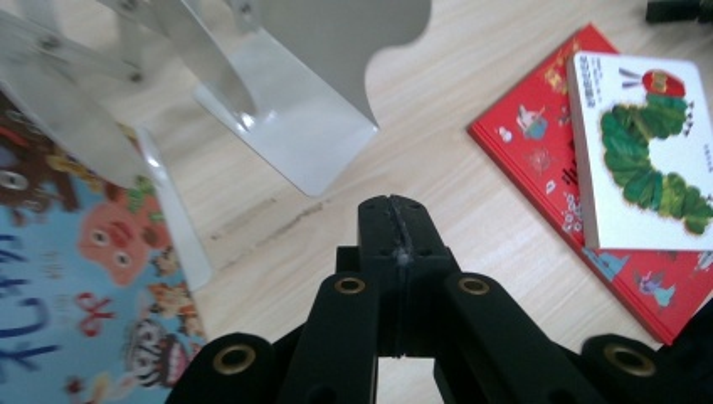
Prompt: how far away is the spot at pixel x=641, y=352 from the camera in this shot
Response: Estimated at 0.056 metres.

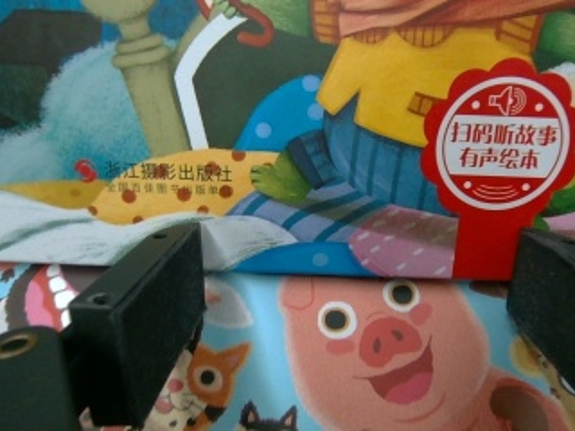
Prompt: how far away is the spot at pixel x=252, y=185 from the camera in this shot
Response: Estimated at 0.088 metres.

